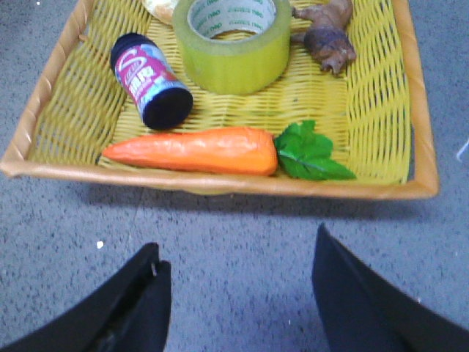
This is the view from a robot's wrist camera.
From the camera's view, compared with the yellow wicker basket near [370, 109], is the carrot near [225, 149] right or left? Left
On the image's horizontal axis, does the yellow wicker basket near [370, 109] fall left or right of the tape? Right
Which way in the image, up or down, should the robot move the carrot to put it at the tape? Up
